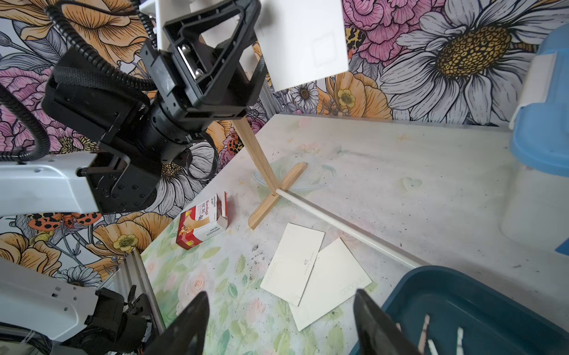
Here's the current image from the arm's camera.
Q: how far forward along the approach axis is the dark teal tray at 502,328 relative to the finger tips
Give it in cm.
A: 7.9 cm
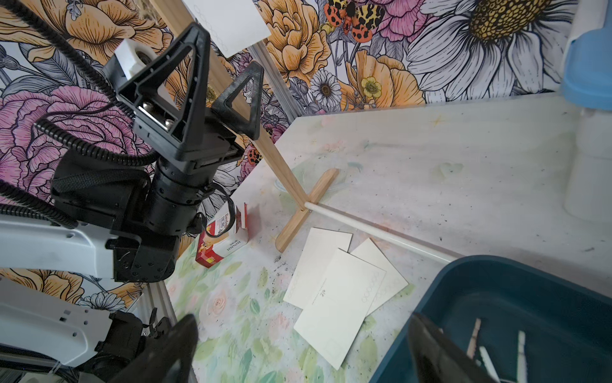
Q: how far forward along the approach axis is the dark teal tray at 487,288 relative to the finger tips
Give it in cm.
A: 11.6 cm
